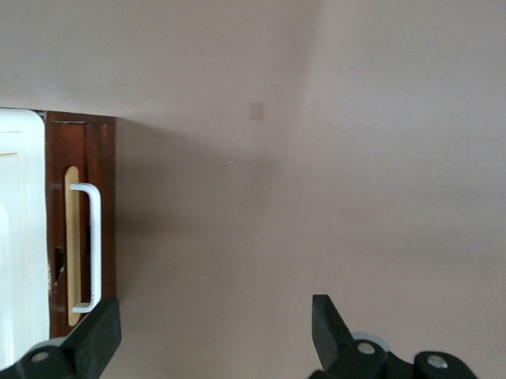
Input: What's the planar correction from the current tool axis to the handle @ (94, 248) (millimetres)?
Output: Left 168 millimetres / down 73 millimetres.
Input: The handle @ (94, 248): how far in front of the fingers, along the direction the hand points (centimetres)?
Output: 23.9 centimetres.
